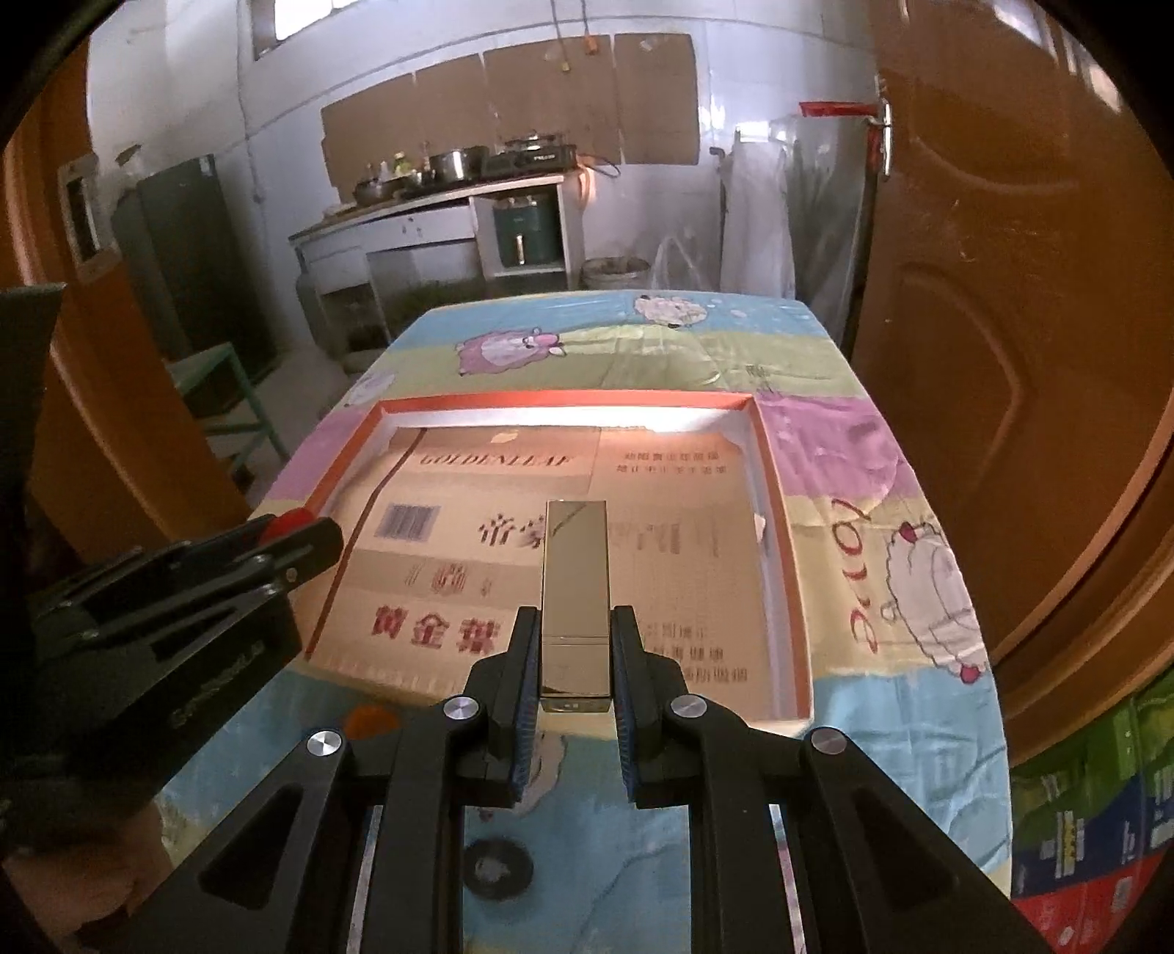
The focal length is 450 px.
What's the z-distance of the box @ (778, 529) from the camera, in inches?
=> 9.0 in
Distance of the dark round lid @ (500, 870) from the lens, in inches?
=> 5.3 in
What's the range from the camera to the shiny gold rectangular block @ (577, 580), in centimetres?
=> 11.9 cm
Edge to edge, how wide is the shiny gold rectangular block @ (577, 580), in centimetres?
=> 1.8 cm
